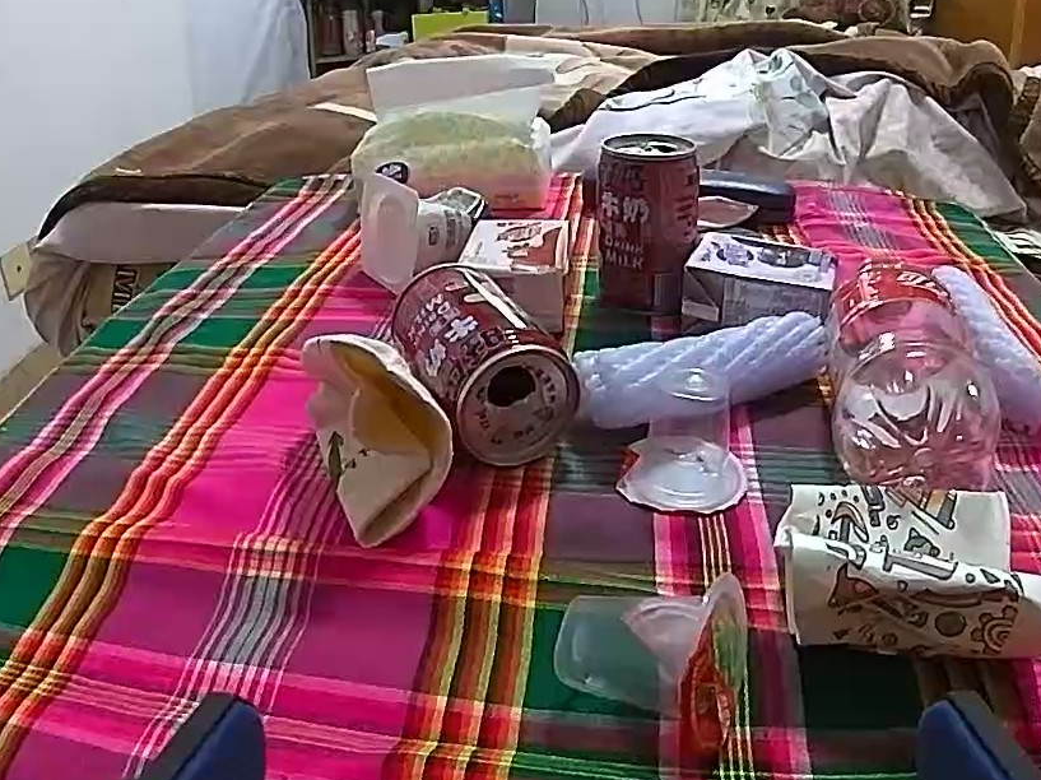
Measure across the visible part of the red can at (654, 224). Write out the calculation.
True span ~ 4.7 cm
Endpoints: (599, 224), (696, 224)
Apparent span = 696 - 599 = 97 px
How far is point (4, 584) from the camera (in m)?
0.222
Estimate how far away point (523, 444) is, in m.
0.283
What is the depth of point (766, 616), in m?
0.228
